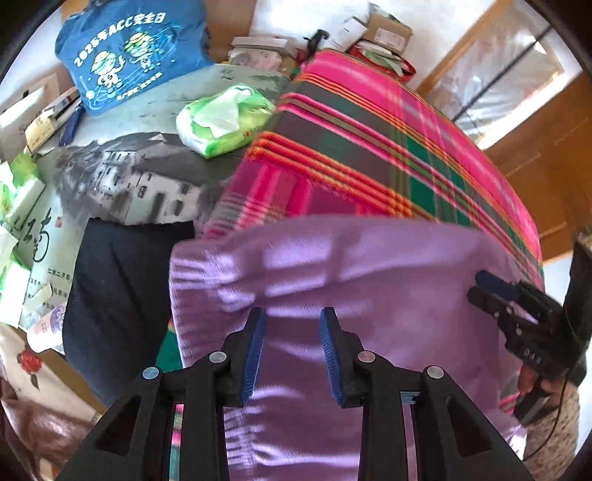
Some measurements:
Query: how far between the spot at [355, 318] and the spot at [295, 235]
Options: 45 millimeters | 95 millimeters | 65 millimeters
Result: 65 millimeters
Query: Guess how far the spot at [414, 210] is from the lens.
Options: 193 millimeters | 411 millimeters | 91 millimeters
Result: 193 millimeters
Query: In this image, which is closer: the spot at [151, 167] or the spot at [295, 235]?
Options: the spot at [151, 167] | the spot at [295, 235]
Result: the spot at [295, 235]
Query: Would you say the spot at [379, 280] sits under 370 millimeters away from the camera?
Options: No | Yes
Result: Yes
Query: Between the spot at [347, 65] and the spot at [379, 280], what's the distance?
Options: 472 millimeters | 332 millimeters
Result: 332 millimeters
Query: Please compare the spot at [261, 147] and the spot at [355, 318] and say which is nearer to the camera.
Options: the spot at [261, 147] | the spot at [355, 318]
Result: the spot at [355, 318]
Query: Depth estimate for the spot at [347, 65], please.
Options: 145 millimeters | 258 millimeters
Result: 258 millimeters
